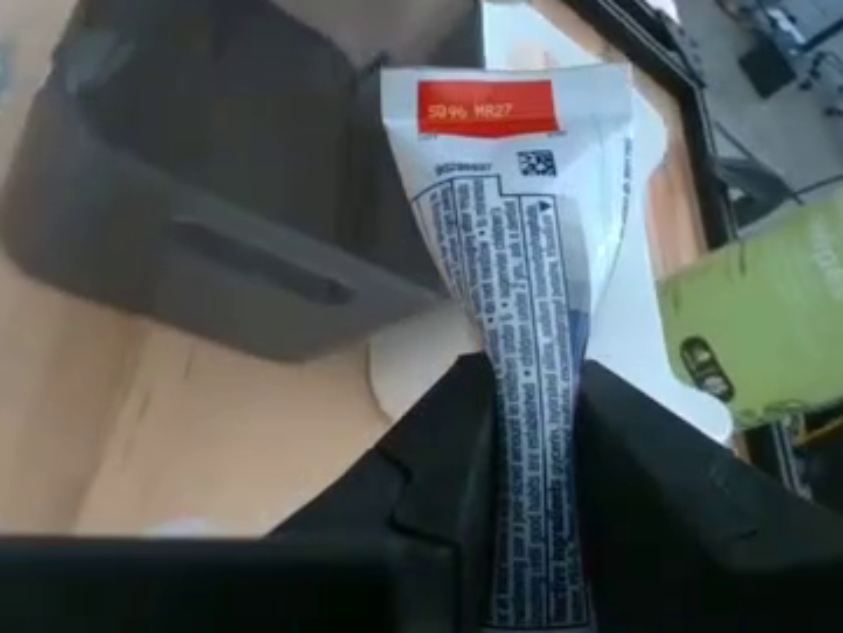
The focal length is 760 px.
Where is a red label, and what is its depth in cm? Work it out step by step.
Position in the image: (468, 108)
Endpoints: (418, 110), (554, 107)
Apparent span = √((554 - 418)² + (110 - 107)²) = 136 px
True span ≈ 1.9 cm
Distance from the camera = focal length × true span / apparent span = 760 × 1.9 / 136 = 10.6 cm
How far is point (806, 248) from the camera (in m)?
0.386
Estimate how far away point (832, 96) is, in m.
4.475
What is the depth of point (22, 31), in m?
0.261
